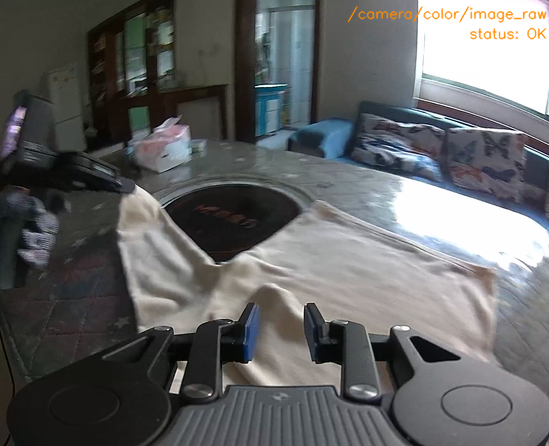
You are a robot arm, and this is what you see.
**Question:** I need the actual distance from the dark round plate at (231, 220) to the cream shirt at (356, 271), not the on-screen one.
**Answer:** about 19.3 centimeters

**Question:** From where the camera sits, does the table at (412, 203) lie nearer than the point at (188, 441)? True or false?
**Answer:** false

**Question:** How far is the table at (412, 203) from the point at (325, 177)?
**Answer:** about 17.9 centimeters

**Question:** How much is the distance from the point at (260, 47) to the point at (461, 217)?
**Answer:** about 377.9 centimeters

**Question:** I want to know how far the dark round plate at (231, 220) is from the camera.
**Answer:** about 39.9 centimeters

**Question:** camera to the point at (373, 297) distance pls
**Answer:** about 25.6 centimeters

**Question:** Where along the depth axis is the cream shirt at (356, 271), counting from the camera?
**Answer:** about 29.1 centimeters

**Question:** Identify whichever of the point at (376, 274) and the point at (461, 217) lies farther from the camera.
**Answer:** the point at (461, 217)

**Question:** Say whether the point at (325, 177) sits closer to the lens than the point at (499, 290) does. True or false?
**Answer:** false

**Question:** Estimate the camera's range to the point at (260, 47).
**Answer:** about 329.1 centimeters

